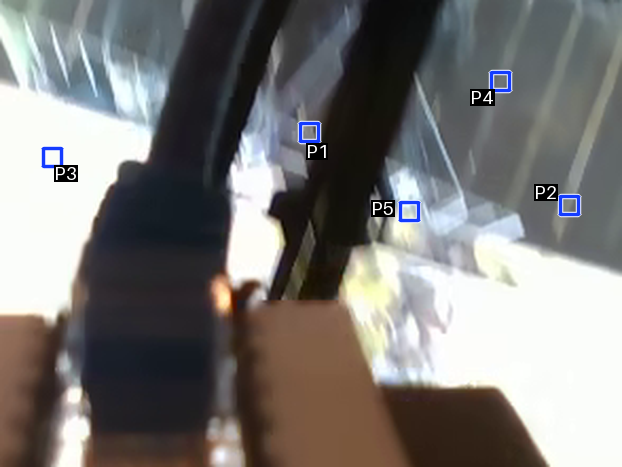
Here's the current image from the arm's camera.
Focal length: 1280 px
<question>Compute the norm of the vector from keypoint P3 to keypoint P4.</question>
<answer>1.10 m.</answer>
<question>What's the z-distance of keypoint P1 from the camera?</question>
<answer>2.77 m.</answer>
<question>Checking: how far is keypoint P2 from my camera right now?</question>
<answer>3.26 m.</answer>
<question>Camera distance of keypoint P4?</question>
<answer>3.23 m.</answer>
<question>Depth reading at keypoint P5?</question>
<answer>3.24 m.</answer>
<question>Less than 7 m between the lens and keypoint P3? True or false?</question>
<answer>True.</answer>
